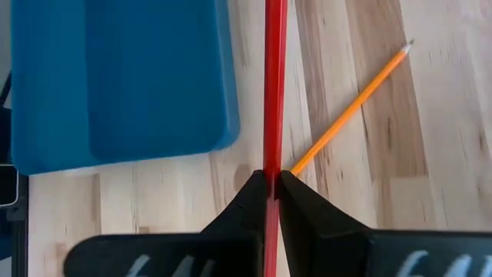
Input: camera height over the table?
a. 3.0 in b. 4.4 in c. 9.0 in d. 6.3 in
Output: c
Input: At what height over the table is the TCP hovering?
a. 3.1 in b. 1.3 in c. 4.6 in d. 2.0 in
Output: c
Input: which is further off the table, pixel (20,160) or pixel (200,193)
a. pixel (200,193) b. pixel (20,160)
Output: b
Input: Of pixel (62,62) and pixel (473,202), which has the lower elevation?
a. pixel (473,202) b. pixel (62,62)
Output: a
